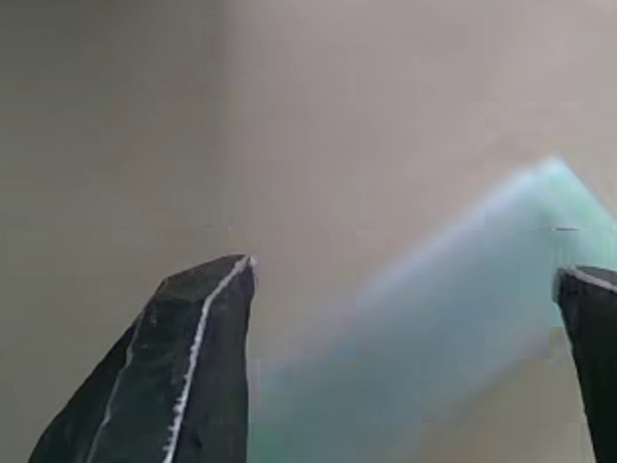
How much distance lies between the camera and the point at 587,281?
9.0 cm

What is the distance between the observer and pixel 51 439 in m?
0.068

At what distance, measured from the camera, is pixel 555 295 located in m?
0.101

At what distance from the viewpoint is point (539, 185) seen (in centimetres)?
13.1

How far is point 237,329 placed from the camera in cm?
8.6

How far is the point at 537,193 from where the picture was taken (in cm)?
13.0

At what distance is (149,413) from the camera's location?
0.220ft

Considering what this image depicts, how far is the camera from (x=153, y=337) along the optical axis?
2.95 inches

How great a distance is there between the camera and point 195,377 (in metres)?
0.071
